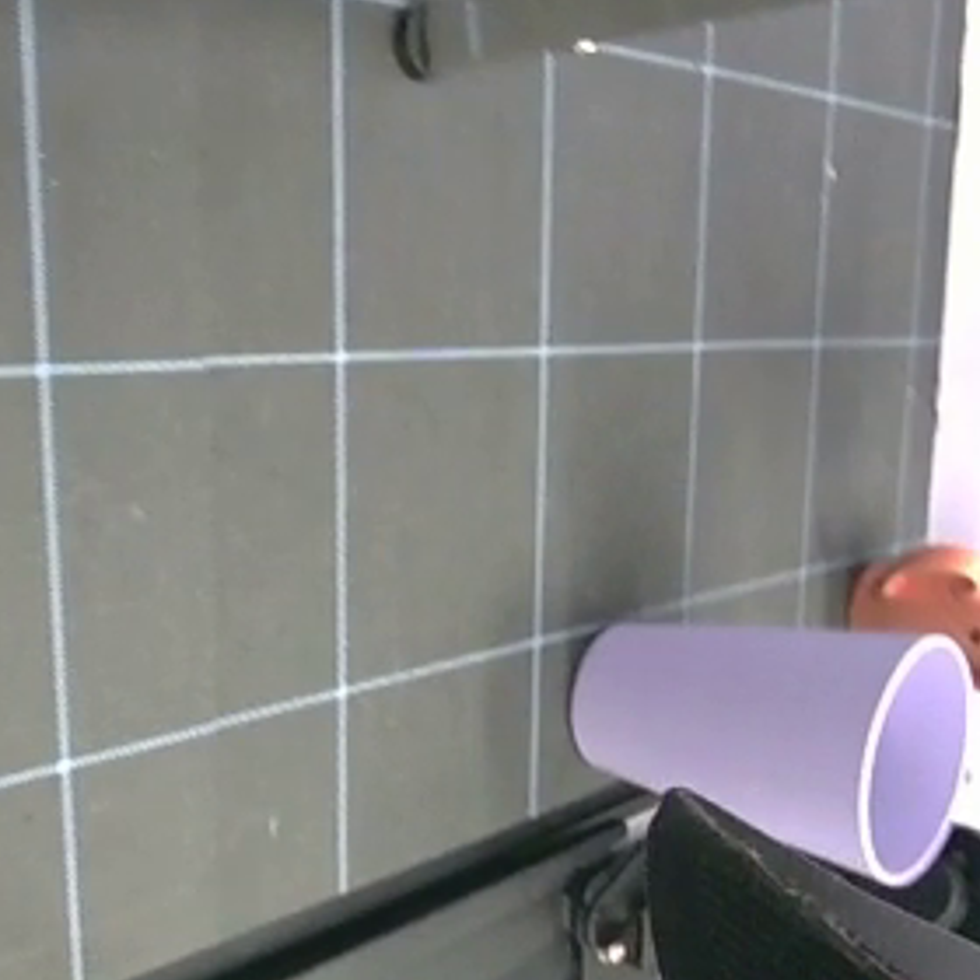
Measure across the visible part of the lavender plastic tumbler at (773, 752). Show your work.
Real span ~ 13.8 cm
Edge pixels: (580, 744), (961, 761)
Span in pixels = sqrt((961 - 580)**2 + (761 - 744)**2) = 381 px
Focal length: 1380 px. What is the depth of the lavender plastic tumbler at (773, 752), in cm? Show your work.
Depth = focal length * real span / span in pixels = 1380 * 13.8 / 381 = 50.0 cm
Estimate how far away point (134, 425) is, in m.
0.382
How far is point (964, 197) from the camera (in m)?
0.713
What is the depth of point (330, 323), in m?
0.426
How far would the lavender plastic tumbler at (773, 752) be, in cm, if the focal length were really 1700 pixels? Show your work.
Depth = focal length * real span / span in pixels = 1700 * 13.8 / 381 = 61.6 cm
